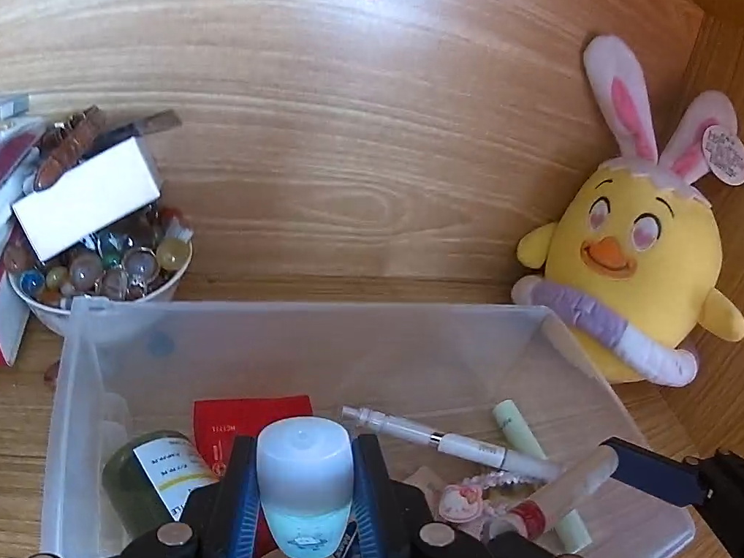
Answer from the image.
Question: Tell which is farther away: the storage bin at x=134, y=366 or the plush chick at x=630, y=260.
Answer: Farther: the plush chick

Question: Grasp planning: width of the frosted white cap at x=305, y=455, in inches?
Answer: Just about 1.0 inches.

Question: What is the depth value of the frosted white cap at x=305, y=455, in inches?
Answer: Roughly 4.3 inches.

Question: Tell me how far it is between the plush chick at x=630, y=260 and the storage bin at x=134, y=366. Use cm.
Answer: About 31.9 centimeters apart.

